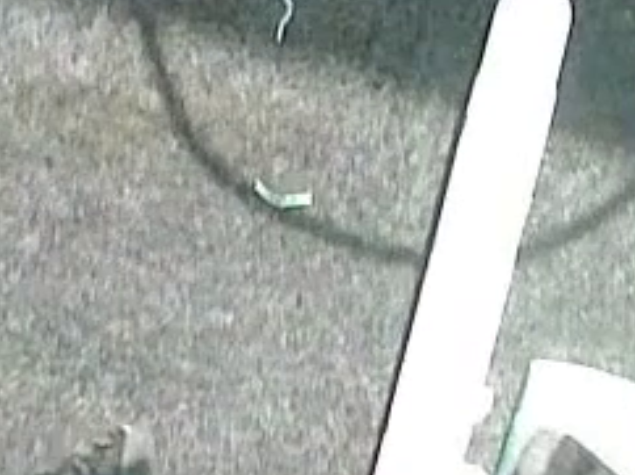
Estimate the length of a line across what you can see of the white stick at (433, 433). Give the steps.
Actual size ≈ 1.4 cm
Edges: (385, 422), (469, 442)
Apparent size = √((469 - 385)² + (442 - 422)²) = 86 px
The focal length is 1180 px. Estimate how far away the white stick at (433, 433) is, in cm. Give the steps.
Depth = focal length × actual size / apparent size = 1180 × 1.4 / 86 = 19.2 cm
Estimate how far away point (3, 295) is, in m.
0.186
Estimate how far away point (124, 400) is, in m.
0.188
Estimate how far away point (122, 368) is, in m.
0.187
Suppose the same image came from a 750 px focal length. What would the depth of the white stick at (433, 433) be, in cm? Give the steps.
Depth = focal length × actual size / apparent size = 750 × 1.4 / 86 = 12.2 cm
